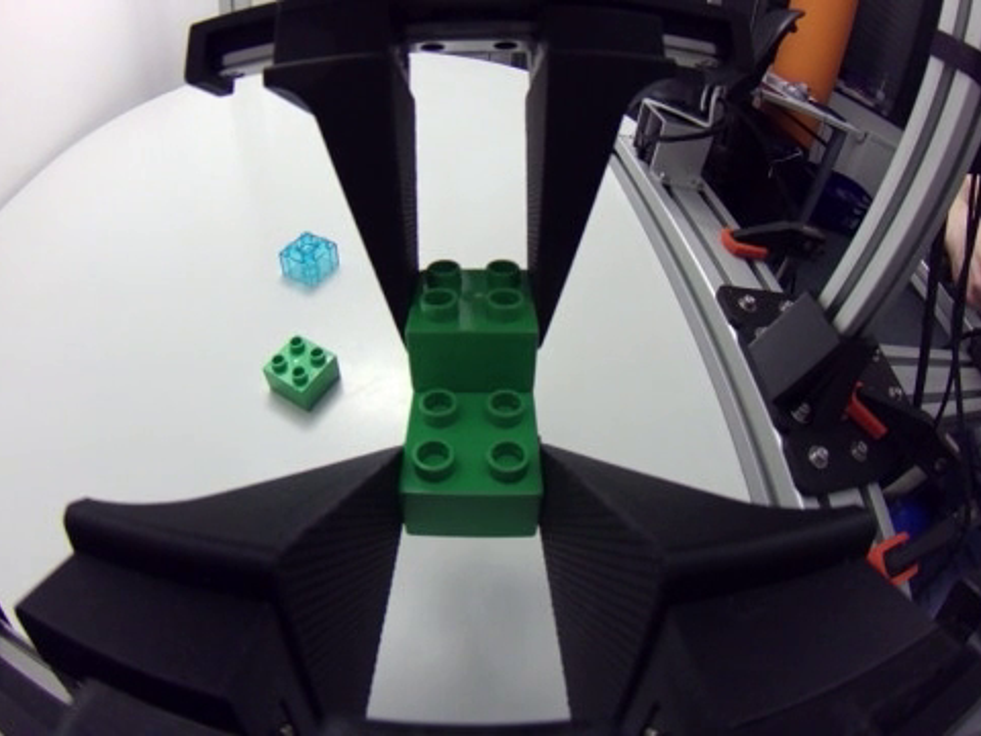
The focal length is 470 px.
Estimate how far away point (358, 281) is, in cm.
32.9
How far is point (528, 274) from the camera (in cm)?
12.6
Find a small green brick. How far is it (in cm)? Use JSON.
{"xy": [303, 369], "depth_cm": 24.3}
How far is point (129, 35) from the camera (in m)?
0.629
